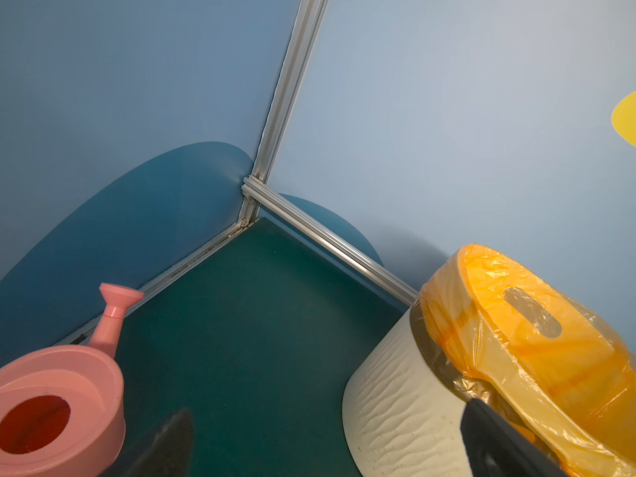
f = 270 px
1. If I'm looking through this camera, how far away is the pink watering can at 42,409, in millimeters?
218 millimeters
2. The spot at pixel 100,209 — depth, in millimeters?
323 millimeters
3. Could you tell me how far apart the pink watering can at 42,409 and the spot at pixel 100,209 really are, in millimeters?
197 millimeters
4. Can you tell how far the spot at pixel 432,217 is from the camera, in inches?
21.5 inches
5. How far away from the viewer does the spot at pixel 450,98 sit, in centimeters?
45.4 centimeters
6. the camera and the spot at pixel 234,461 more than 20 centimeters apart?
Yes
